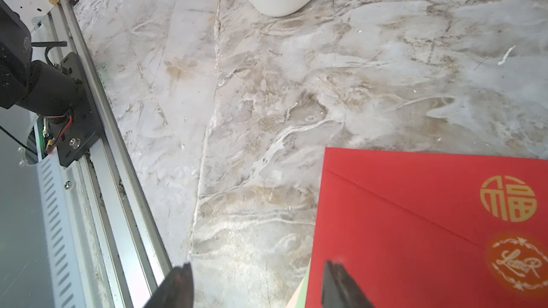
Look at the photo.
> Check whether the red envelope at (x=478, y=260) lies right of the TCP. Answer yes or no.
yes
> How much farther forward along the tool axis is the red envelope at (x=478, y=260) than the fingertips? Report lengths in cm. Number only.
5.3
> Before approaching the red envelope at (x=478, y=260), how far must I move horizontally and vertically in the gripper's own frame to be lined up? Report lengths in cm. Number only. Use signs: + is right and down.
12.6, 5.7
